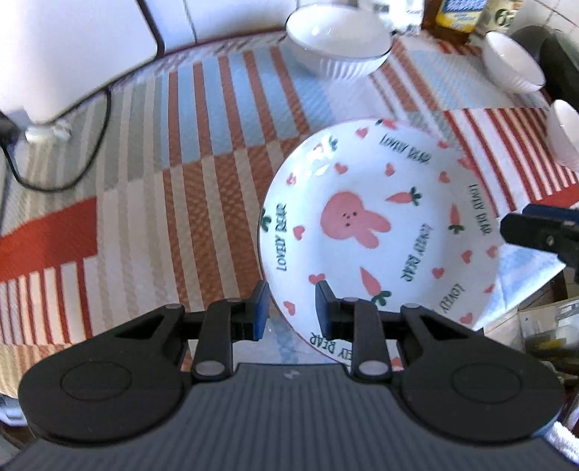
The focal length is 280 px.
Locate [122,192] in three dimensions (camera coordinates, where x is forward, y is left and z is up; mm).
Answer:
(257, 180, 44)

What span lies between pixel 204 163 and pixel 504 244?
0.332 metres

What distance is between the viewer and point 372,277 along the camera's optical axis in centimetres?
21.1

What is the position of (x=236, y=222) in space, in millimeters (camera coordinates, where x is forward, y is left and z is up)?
(247, 48, 12)

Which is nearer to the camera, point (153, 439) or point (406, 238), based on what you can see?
point (153, 439)

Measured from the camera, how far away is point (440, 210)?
0.221 meters

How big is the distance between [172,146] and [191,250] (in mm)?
117

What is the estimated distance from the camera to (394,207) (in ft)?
0.733

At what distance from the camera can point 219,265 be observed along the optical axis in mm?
239

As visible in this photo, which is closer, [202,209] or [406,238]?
[406,238]

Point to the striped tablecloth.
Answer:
(144,201)

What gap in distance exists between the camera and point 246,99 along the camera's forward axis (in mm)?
279

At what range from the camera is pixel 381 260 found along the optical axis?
21.4cm

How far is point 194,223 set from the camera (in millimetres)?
248

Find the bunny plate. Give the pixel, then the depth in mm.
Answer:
[376,231], 219 mm

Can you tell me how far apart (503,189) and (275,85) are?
0.973 ft

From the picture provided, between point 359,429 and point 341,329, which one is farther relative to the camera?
point 341,329

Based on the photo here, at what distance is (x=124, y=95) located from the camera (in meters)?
0.289

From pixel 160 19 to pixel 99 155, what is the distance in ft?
0.652
